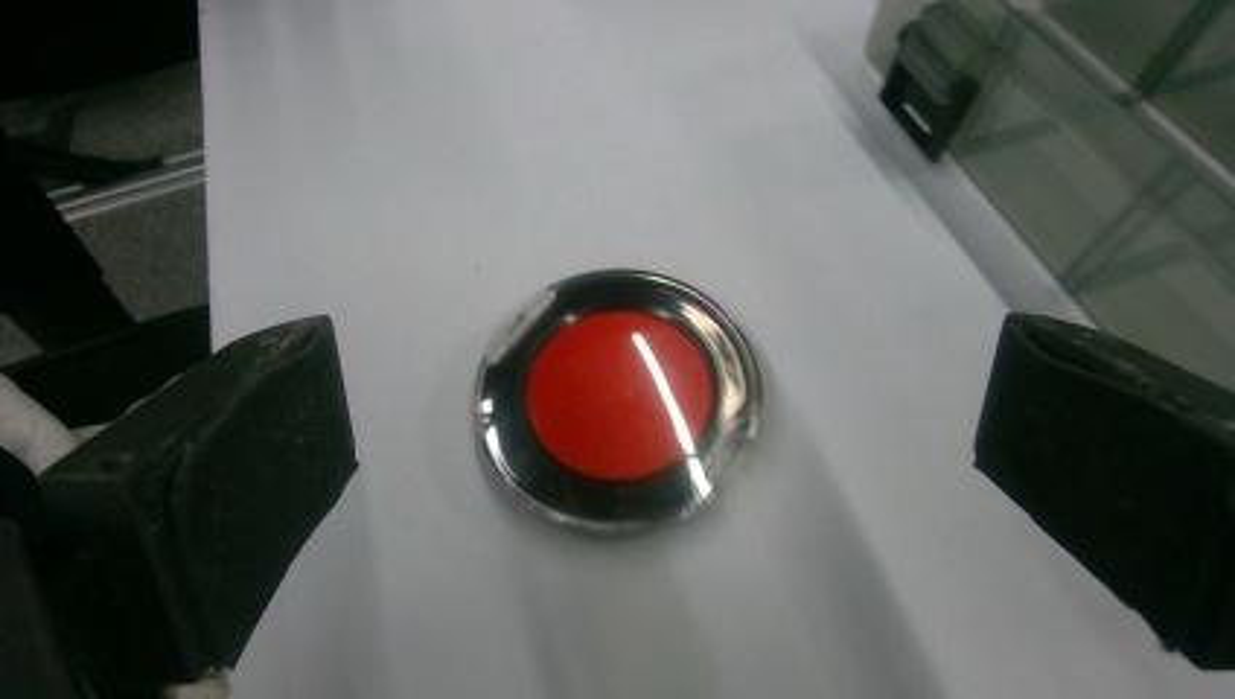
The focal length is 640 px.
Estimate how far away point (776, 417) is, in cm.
14.0
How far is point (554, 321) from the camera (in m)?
0.14
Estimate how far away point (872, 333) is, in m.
0.15
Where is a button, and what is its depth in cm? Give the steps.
Position in the image: (618, 391)
Endpoints: (521, 500), (714, 307)
Size in pixels = √((714 − 521)² + (500 − 307)²) = 273 px
Real size ≈ 6.1 cm
Distance from the camera = focal length × real size ÷ size in pixels = 640 × 6.1 ÷ 273 = 14.3 cm
